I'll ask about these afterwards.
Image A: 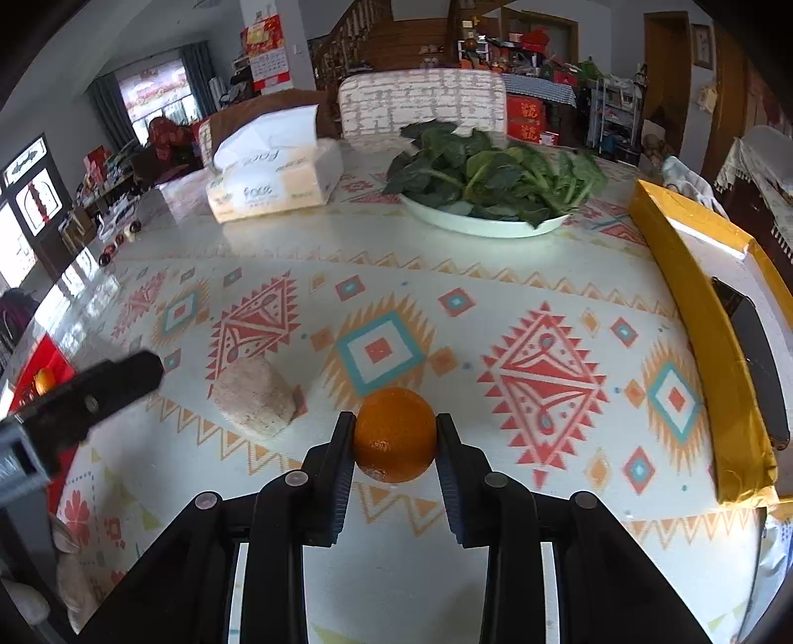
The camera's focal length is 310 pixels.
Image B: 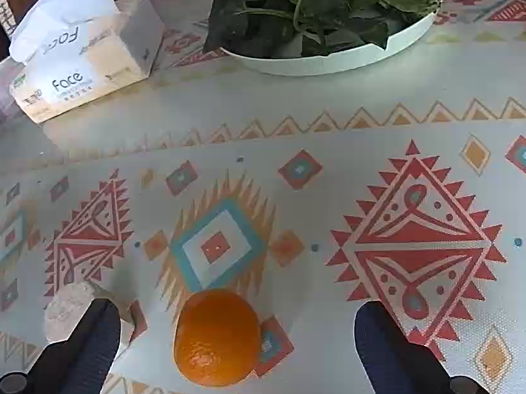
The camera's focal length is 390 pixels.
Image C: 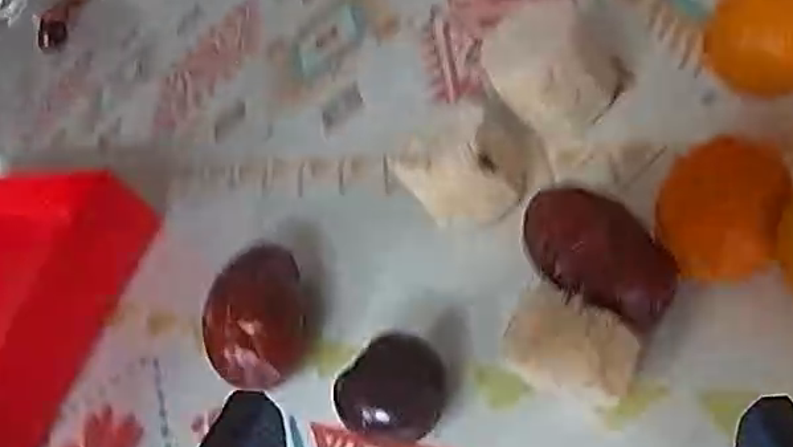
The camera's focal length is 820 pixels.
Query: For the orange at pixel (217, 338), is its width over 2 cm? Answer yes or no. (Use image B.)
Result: Yes.
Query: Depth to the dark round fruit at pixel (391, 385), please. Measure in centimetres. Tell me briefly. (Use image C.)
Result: 19 cm from the camera.
